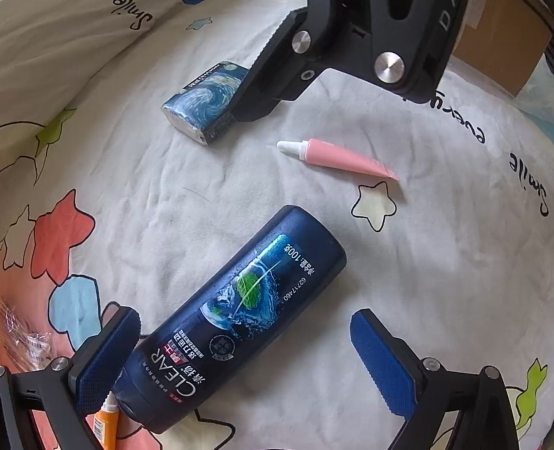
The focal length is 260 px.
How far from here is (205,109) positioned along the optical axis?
0.15 meters

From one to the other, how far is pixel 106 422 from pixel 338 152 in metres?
0.22

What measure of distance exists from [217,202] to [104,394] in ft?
0.38

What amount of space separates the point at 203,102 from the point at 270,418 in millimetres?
191

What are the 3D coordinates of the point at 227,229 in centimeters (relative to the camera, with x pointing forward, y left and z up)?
(14.1, 2.7, -0.3)

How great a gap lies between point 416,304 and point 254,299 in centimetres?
9.2

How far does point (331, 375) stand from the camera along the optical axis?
11.4 centimetres

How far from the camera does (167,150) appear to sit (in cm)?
16.2

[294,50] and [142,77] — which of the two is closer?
[294,50]

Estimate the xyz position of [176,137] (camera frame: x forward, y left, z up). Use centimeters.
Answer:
(16.6, 7.1, 6.4)

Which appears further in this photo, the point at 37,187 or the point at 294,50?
the point at 37,187

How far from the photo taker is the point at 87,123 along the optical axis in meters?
0.18

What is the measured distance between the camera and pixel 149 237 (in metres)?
0.14

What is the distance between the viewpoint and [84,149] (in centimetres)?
17.2

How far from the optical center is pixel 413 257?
0.13 m

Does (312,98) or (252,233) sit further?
(312,98)

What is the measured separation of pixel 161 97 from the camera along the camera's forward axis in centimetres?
18.3
